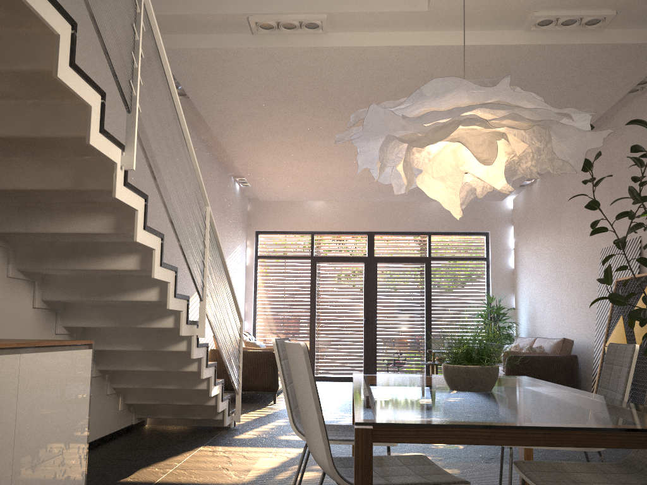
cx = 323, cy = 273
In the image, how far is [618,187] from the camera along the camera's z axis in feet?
21.3

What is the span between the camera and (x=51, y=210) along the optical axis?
3101mm

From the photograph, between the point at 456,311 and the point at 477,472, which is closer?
the point at 477,472

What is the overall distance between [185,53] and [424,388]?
3949mm

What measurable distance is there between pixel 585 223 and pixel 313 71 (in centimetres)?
432

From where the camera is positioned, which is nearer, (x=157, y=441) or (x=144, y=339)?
(x=144, y=339)

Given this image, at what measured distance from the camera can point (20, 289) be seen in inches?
137

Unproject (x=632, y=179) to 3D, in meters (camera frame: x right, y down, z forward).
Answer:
(2.67, -0.81, 4.82)

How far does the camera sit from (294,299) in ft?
36.0

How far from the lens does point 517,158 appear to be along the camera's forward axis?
95.3 inches

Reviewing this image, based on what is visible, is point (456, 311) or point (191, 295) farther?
point (456, 311)

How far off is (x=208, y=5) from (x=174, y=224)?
2.23 m

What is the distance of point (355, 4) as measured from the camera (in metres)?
4.56

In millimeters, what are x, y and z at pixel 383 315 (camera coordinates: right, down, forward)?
(1157, 818, 10846)

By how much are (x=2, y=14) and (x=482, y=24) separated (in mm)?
3790

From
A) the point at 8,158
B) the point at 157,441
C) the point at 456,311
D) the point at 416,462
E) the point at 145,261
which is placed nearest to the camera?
the point at 416,462

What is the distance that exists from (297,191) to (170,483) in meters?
7.05

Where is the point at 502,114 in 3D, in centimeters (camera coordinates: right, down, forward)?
(73, -64, 227)

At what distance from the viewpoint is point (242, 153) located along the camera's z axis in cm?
786

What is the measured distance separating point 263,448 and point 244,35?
3538 mm

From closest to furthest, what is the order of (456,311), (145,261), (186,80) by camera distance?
(145,261) < (186,80) < (456,311)

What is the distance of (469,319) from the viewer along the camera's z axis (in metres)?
10.8

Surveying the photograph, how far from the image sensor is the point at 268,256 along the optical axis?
11.0m
